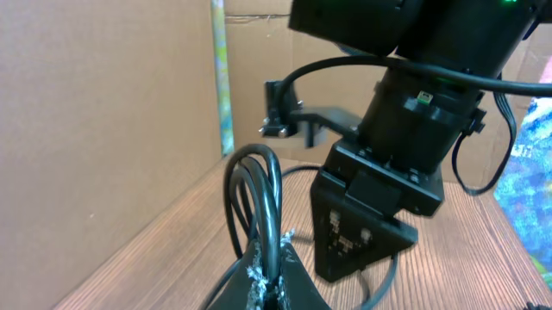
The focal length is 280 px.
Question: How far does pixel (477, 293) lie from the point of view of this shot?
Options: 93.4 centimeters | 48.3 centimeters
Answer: 48.3 centimeters

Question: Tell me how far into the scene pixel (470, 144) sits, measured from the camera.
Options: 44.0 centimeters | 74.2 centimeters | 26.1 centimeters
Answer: 74.2 centimeters

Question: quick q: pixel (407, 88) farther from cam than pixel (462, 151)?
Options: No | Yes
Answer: No

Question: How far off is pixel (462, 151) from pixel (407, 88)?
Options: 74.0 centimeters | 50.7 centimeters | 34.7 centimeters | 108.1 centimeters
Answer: 74.0 centimeters

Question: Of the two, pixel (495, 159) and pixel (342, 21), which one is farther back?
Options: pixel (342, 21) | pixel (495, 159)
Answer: pixel (495, 159)

